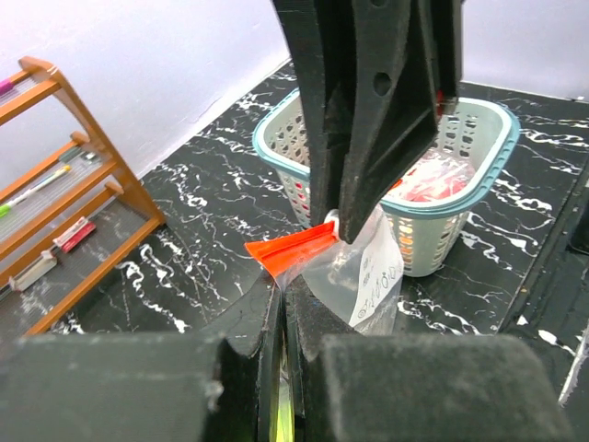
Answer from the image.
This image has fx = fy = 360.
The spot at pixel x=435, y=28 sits 6 inches from the camera.
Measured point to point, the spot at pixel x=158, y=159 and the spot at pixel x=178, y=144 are 2 inches apart.
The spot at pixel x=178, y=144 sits 32 inches from the camera.
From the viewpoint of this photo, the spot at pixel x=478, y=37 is 28 inches away.
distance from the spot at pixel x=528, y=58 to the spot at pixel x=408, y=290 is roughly 21 inches
